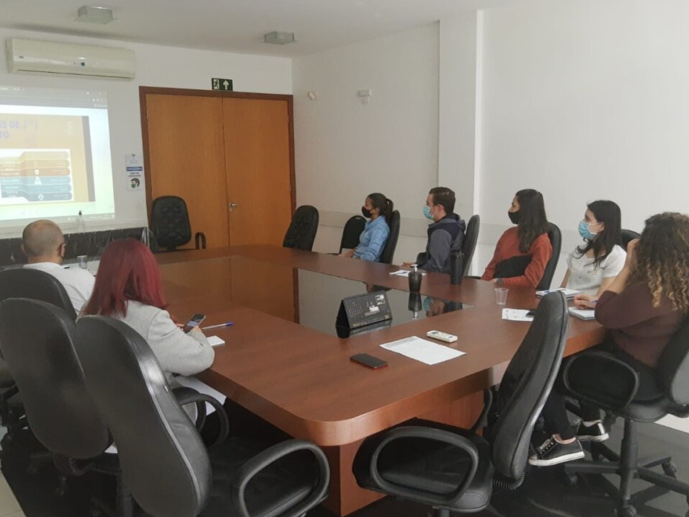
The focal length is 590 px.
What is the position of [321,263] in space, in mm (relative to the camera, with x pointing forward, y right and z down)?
(4302, -168, 37)

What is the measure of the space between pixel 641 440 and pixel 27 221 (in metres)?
5.45

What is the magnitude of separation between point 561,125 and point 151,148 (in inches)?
163

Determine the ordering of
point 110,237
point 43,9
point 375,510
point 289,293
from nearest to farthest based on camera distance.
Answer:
point 375,510
point 289,293
point 43,9
point 110,237

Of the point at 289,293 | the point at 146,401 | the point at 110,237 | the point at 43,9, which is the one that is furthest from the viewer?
the point at 110,237

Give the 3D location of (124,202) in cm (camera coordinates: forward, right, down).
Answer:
(617, -234, -60)

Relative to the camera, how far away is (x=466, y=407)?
2717 millimetres

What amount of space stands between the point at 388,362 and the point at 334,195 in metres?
5.04

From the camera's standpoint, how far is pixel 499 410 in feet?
5.90

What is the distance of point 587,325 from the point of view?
250cm

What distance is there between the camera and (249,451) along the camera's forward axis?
6.21ft

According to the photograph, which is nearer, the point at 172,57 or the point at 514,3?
the point at 514,3

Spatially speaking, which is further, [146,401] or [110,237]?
[110,237]

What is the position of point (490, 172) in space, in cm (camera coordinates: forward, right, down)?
(525, 130, -76)

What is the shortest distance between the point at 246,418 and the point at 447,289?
1343 millimetres

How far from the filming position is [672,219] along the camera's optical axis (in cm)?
227

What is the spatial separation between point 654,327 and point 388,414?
118 cm

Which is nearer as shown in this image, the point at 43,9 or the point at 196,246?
the point at 43,9

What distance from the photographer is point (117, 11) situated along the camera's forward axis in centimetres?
483

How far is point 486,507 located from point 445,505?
780 millimetres

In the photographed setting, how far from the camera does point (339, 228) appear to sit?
6.94m

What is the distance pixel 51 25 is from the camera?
5.21 m

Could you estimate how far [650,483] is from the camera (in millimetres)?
2531
